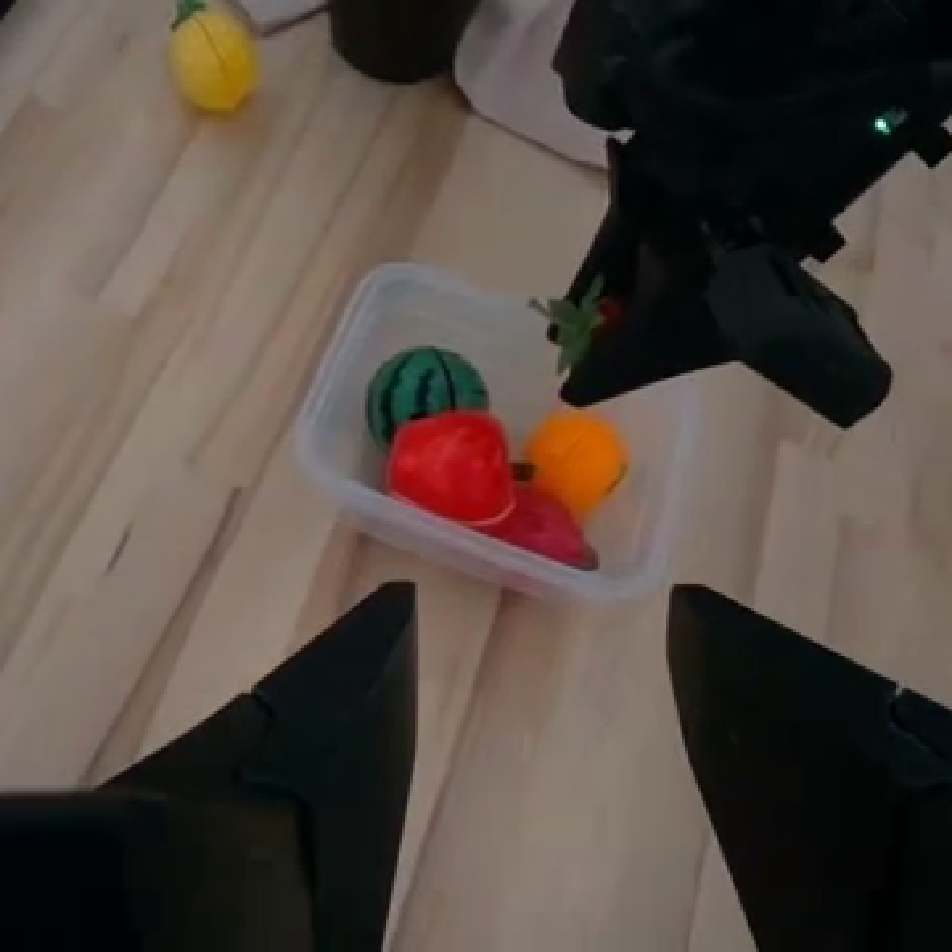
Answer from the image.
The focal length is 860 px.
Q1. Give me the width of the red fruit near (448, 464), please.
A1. 5.5cm

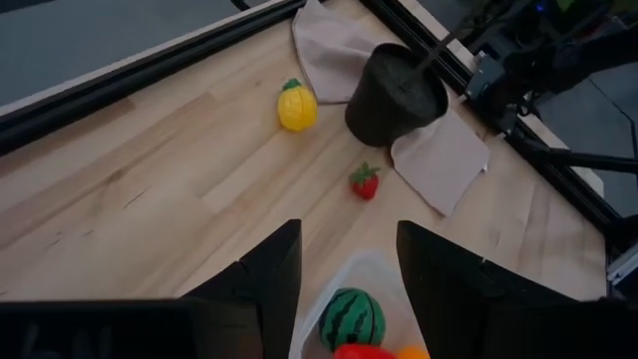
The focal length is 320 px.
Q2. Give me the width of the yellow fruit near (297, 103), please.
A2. 4.6cm

